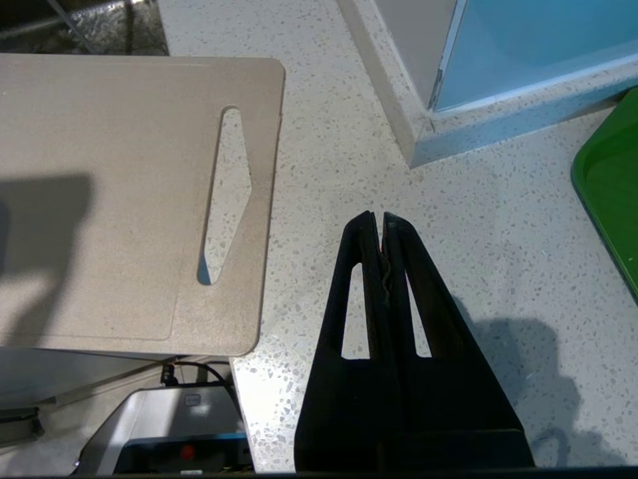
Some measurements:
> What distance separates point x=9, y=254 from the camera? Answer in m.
Point x=9, y=254 sits about 0.340 meters away.
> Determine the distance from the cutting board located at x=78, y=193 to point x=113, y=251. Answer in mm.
Estimated: 62 millimeters.
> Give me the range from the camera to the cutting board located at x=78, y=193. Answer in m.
I'd say 0.354 meters.
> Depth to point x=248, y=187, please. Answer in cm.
Somewhere near 35.0 centimeters.
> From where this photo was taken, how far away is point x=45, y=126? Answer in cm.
37.7 centimeters from the camera.
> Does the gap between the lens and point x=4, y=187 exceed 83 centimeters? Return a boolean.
False
